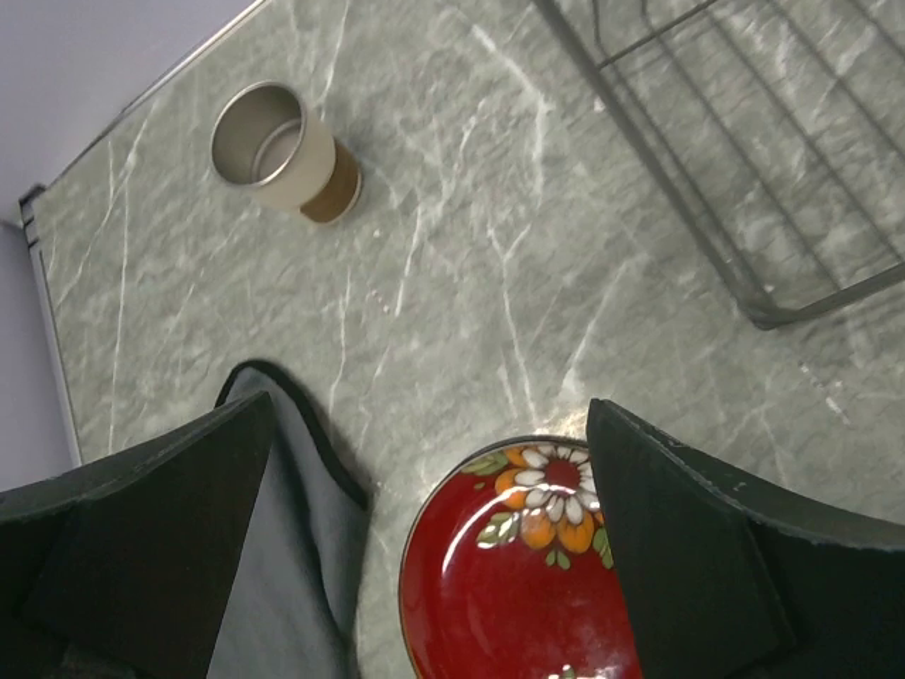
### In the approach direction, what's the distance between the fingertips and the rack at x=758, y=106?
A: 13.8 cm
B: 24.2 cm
B

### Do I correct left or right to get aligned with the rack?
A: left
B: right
B

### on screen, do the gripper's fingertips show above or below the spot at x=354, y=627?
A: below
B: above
B

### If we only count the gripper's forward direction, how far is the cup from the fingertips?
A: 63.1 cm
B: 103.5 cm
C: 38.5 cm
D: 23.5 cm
D

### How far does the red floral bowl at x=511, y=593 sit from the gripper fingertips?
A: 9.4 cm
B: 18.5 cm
B

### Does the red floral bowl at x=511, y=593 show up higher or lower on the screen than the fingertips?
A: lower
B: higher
A

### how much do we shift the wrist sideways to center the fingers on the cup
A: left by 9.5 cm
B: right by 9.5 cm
A

